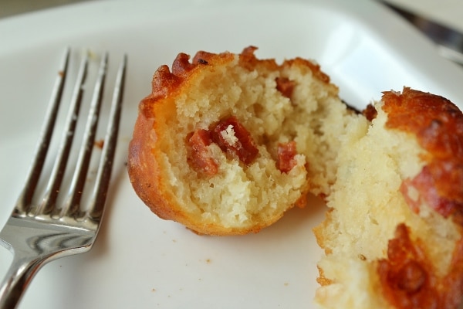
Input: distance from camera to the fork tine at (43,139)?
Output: 7 in
